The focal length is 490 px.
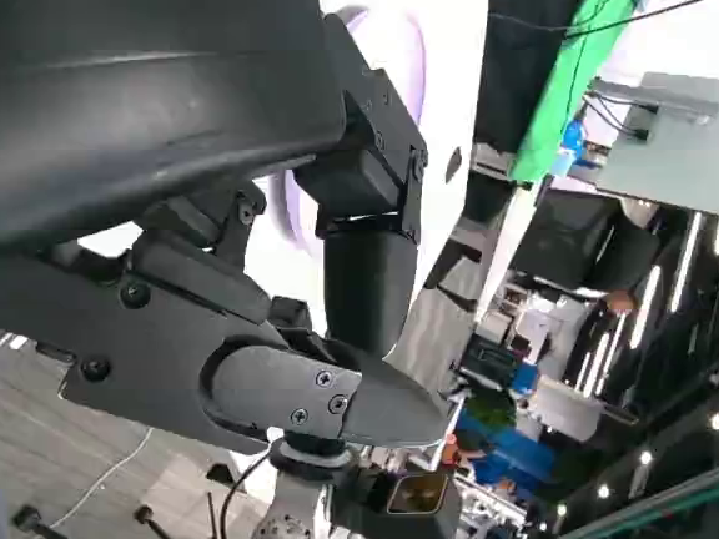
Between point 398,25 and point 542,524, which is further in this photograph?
point 542,524

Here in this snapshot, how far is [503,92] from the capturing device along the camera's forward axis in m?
0.949

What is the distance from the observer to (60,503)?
4.738ft

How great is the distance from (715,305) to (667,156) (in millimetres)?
4116

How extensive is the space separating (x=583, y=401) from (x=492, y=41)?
524.7 centimetres

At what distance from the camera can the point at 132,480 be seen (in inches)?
66.27

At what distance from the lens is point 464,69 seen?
0.618 meters

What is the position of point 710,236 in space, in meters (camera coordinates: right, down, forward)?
(3.545, -0.336, 4.951)

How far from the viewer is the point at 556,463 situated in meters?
5.357

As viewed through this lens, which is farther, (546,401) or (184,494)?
(546,401)

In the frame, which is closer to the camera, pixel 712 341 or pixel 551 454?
pixel 712 341

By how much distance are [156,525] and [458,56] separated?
1.956 meters

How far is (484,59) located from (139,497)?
1801 mm

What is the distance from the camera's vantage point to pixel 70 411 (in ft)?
4.449

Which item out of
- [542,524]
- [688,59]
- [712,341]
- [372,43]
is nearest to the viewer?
[372,43]

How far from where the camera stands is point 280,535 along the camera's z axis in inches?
16.82

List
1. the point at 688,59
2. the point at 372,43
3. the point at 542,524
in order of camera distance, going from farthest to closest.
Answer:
1. the point at 542,524
2. the point at 688,59
3. the point at 372,43

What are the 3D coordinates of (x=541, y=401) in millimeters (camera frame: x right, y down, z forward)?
(2013, 1468, 5457)

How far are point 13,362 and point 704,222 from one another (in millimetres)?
5842

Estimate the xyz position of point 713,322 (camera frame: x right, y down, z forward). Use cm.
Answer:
(321.9, 48.5, 446.1)

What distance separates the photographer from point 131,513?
1742 mm

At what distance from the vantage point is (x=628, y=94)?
143.2 centimetres

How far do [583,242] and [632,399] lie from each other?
3.898 m
